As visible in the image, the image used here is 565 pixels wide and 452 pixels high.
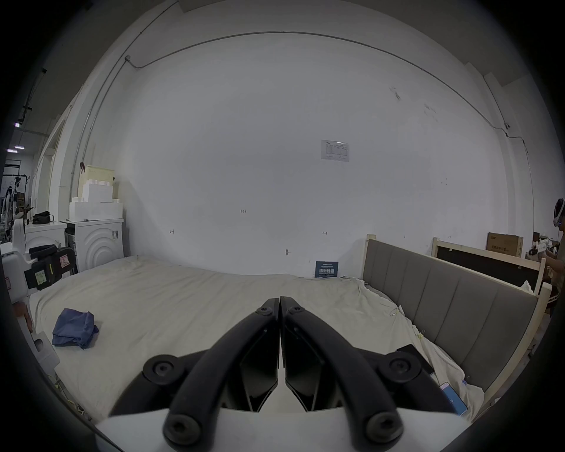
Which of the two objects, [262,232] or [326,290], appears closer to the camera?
[326,290]

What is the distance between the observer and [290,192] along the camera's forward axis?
119.2 cm

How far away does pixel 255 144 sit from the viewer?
1171 millimetres

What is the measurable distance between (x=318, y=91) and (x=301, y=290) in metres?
1.572

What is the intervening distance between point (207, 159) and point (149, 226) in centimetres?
83.3

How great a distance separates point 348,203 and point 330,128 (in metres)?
0.618

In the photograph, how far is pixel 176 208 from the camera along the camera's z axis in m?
1.214

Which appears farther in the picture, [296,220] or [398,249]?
[296,220]

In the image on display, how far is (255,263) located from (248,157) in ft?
2.632

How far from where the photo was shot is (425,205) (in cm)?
116.9

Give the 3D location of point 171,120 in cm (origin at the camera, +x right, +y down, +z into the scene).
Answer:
(-107.0, -102.3, 116.0)

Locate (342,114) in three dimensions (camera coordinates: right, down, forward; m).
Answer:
(0.504, -0.933, 1.139)

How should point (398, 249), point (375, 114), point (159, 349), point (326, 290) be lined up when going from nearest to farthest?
1. point (159, 349)
2. point (398, 249)
3. point (326, 290)
4. point (375, 114)

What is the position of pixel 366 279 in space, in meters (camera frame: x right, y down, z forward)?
(0.582, 0.374, 1.036)

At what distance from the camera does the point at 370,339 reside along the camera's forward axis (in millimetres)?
469

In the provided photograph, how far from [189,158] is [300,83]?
1.166 m

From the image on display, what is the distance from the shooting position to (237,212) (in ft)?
3.956

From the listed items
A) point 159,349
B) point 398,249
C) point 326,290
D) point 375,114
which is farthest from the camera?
point 375,114

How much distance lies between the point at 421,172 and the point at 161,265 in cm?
239.3

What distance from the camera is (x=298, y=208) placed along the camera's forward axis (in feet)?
3.929

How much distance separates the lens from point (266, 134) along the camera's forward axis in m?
1.164

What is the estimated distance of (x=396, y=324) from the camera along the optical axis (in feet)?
1.664

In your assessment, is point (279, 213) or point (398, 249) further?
point (279, 213)
